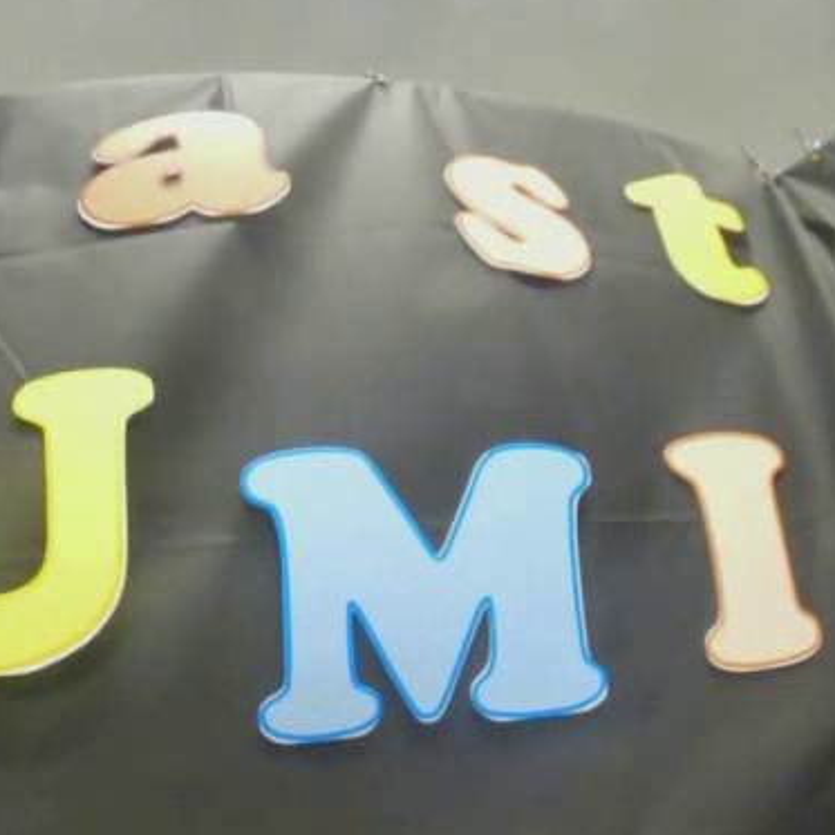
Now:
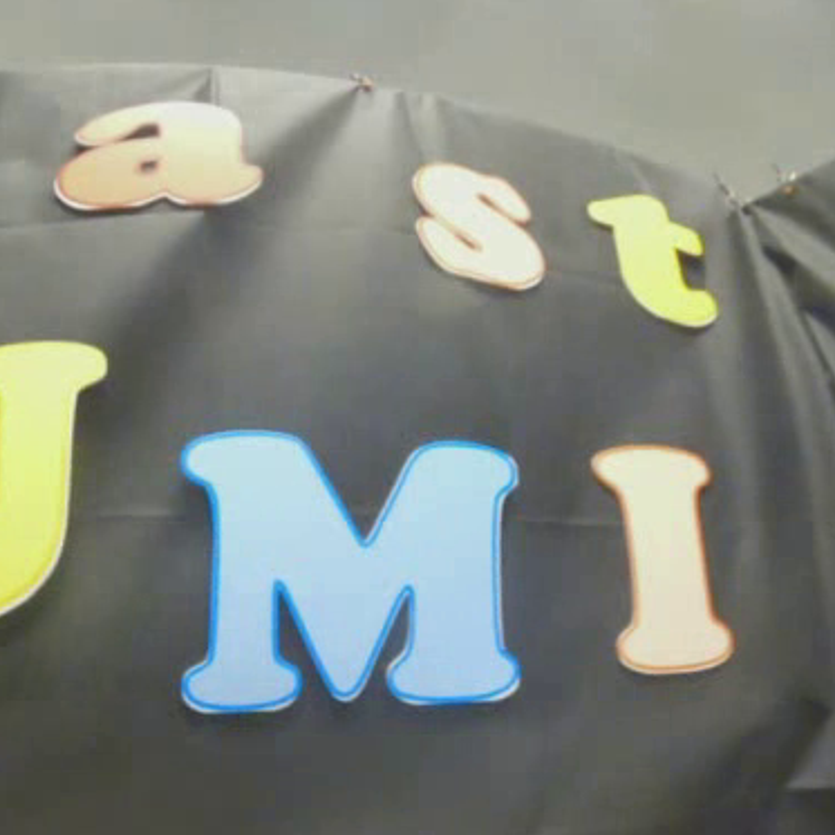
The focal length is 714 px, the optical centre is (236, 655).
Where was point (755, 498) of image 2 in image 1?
[830, 479]
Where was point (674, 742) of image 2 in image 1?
[768, 740]
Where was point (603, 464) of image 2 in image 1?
[675, 455]
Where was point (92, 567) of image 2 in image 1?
[158, 600]
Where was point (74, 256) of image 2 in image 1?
[107, 278]
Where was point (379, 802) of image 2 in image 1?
[470, 824]
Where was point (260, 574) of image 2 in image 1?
[332, 595]
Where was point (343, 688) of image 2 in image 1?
[426, 709]
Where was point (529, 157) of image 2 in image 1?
[556, 143]
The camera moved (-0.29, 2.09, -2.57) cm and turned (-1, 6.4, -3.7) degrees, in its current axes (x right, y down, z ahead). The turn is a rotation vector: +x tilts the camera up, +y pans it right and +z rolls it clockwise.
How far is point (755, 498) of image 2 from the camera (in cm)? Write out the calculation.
Same point in image 1: (830, 479)
Lens distortion: too large to triangulate
Depth ≈ 82.3 cm
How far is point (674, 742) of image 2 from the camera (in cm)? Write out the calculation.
Same point in image 1: (768, 740)
Lens distortion: too large to triangulate
Depth ≈ 78.0 cm
